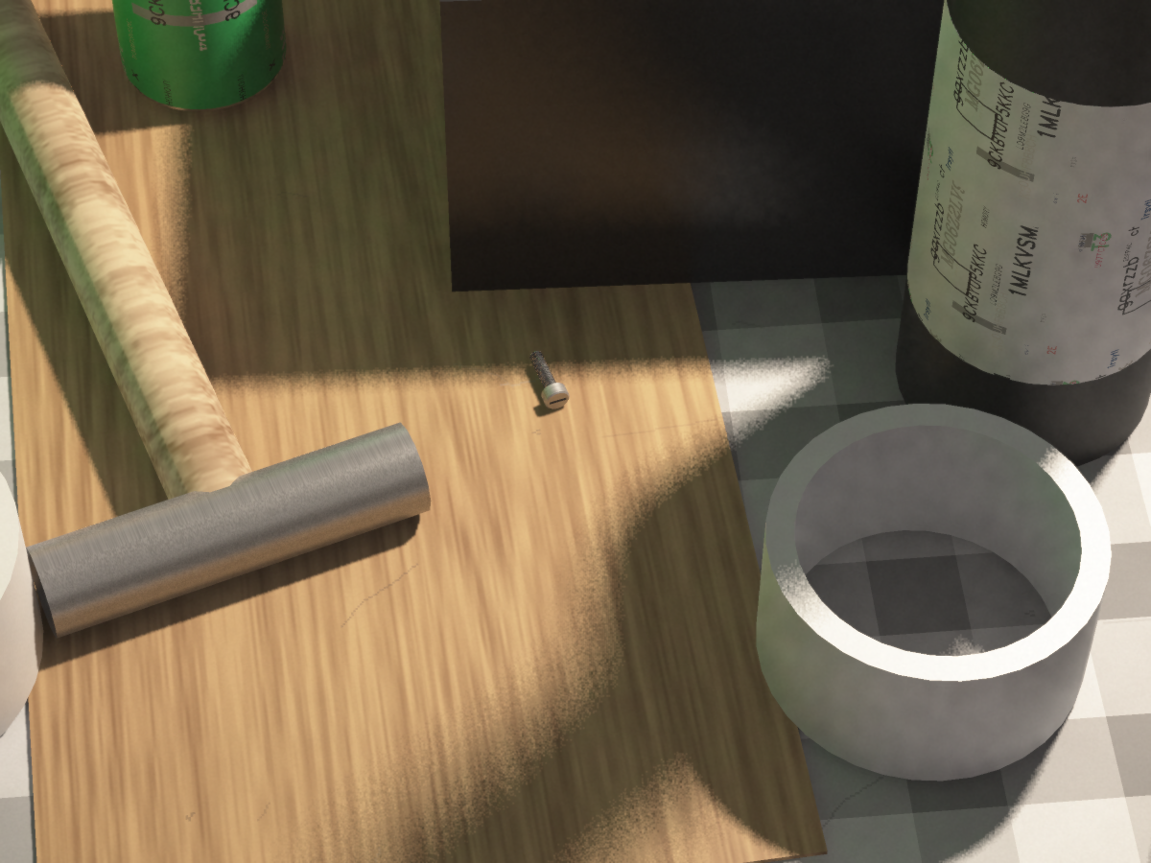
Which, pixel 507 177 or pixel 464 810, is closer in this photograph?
pixel 464 810

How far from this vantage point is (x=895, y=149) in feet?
2.856

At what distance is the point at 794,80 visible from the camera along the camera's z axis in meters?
0.846

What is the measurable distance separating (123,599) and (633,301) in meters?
0.187

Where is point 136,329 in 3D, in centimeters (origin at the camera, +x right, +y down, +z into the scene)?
(-12.7, -3.0, 86.6)

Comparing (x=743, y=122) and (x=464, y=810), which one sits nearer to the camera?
(x=464, y=810)

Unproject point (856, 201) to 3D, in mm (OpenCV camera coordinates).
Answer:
(83, -68, 887)

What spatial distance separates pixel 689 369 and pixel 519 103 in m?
0.099

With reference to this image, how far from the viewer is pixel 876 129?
2.834ft

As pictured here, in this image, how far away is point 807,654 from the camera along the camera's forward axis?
2.574ft

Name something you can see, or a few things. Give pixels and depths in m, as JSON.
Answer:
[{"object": "bolt", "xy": [552, 388], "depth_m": 0.876}]

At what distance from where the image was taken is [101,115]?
955 mm

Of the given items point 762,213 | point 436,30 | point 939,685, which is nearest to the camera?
point 939,685

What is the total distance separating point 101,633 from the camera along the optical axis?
2.724 ft

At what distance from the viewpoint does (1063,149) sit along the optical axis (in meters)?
0.765

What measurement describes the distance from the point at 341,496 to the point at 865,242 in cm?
18.4

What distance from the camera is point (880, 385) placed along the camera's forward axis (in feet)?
2.916

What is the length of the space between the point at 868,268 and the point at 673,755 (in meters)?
0.183
